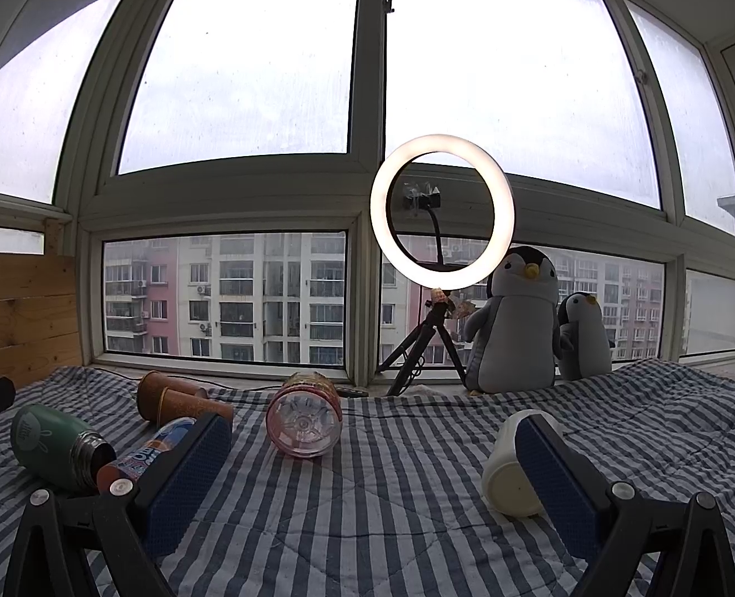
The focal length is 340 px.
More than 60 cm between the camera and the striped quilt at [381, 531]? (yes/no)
No.
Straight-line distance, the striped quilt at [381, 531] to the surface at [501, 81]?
About 93.7 cm, straight-line.
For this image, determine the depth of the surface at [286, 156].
Its depth is about 63.8 cm.
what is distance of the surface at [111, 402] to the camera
Somewhere near 42.4 cm.
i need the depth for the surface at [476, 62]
Approximately 69.1 cm.
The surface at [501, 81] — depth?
Maybe 69.7 cm.
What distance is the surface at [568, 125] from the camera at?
Estimated at 71.0 cm.
